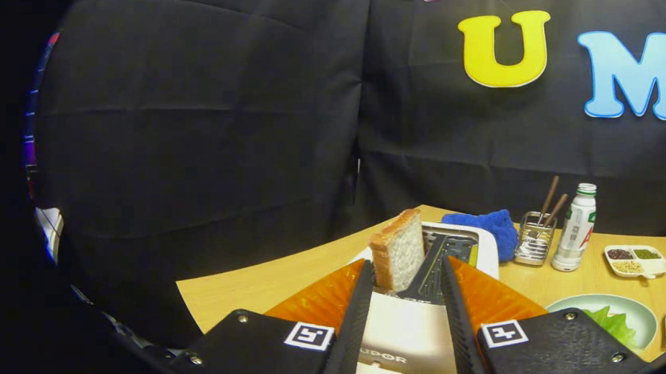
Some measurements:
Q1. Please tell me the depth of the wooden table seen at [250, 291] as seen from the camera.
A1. 0.406 m

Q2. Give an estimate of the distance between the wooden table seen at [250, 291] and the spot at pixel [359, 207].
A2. 0.799 m

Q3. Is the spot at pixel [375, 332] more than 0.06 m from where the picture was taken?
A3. yes

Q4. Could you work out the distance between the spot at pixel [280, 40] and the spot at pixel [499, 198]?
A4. 0.935 m

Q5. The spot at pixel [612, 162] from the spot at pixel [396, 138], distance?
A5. 0.734 m

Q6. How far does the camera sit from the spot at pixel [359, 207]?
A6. 1.150 m

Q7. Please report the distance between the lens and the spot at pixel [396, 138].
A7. 0.926 m

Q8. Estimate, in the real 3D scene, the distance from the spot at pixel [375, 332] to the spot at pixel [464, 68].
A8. 0.840 m

